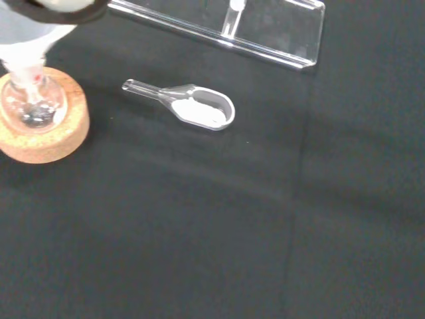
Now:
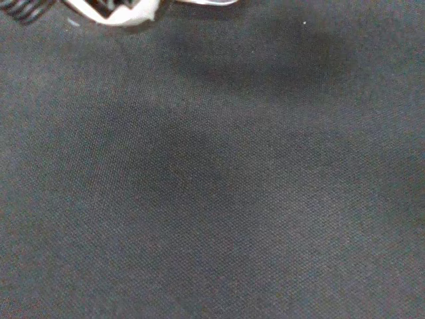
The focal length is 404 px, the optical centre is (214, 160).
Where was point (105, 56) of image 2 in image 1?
[160, 147]
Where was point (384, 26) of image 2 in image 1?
[278, 147]
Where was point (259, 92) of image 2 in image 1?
[222, 172]
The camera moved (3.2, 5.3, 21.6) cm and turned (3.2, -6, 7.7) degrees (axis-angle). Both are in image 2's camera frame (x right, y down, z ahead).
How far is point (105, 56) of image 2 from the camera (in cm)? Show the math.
Match in image 1: (160, 147)
Lens distortion: small
With the camera's turn undone = (160, 147) rotated by (-3.2, 6, -7.7) degrees = (203, 174)
Disparity in y = 174 - 56 = 118 px
Pixels from centre = 174 - 160 = 14 px
Depth = (focal length * move down - pixels from centre * move ahead) / disparity = (404 * 5.3 - 14 * 21.6) / 118 = (2141.2 - 302.4) / 118 = 1838.8 / 118 = 15.6 cm
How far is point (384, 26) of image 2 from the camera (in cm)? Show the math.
Match in image 1: (278, 147)
Lens distortion: small
With the camera's turn undone = (278, 147) rotated by (-3.2, 6, -7.7) degrees = (321, 158)
Disparity in y = 158 - 26 = 132 px
Pixels from centre = 158 - 160 = -2 px
Depth = (focal length * move down - pixels from centre * move ahead) / disparity = (404 * 5.3 - (-2) * 21.6) / 132 = (2141.2 - (-43.2)) / 132 = 2184.4 / 132 = 16.5 cm
